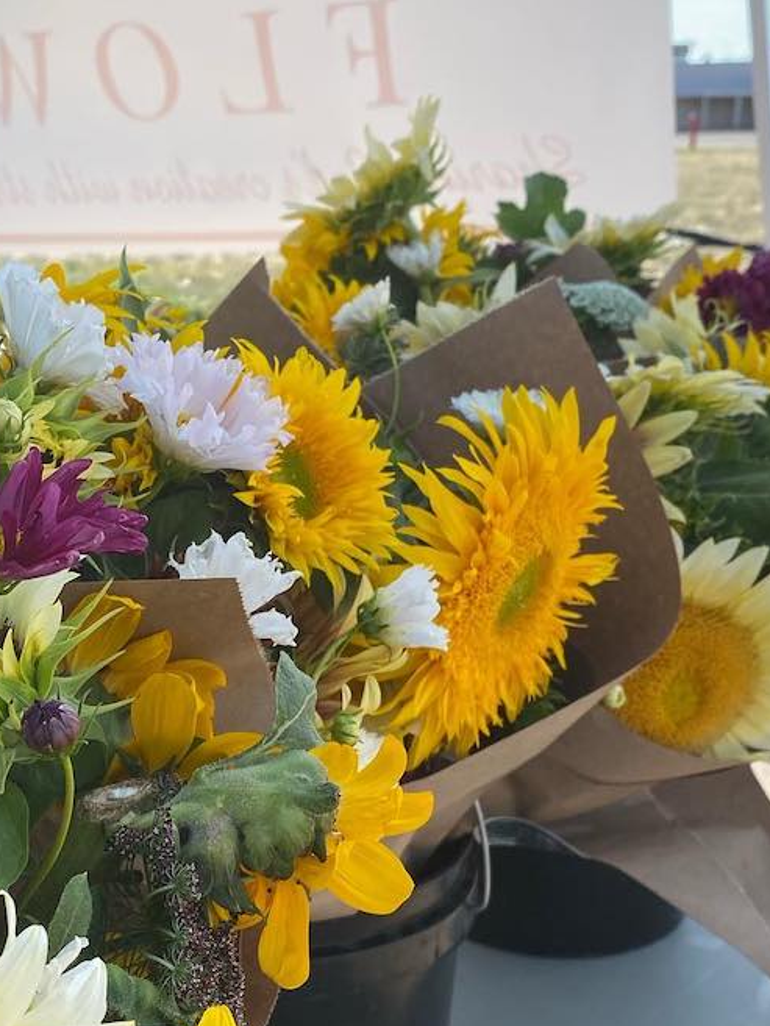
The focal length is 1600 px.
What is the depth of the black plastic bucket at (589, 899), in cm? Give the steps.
Endpoints: (488, 889), (682, 917)
Physical size: about 11.2 cm
Size in pixels = sqrt((682 - 488)^2 + (917 - 889)^2) = 196 px
Distance from the camera = focal length * physical size / size in pixels = 1600 * 11.2 / 196 = 91.4 cm
